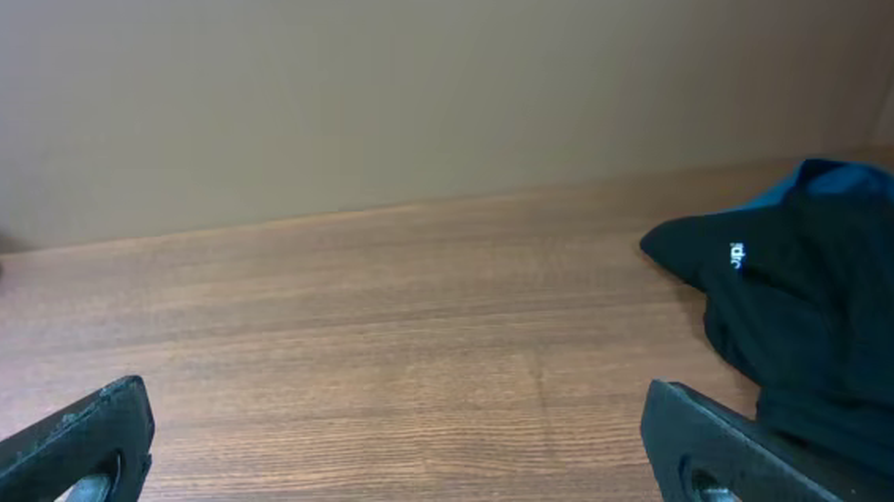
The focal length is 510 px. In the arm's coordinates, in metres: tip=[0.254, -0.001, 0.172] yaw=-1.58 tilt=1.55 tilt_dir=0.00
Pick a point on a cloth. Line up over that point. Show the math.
Cloth: pixel (801, 262)
Spot straight below the gripper: below the image
Gap right in the image ~ 0.266 m
Gap up in the image ~ 0.251 m
Image right, in the arm's axes = (cos(yaw), sin(yaw)) = (cos(-1.58), sin(-1.58)) = (-0.009, -1.000)
Image up, in the arm's axes = (-sin(yaw), cos(yaw)) = (1.000, -0.009)
Move = gap right * image right + gap up * image up = 0.266 * (-0.009, -1.000) + 0.251 * (1.000, -0.009) = (0.249, -0.268) m
New position = tip + move = (0.254, -0.001) + (0.249, -0.268) = (0.503, -0.269) m
Distance to move = sqrt(0.249**2 + (-0.268)**2) = 0.366 m
Already lined up (within 0.02 m)? 0.366 >= 0.02, so no
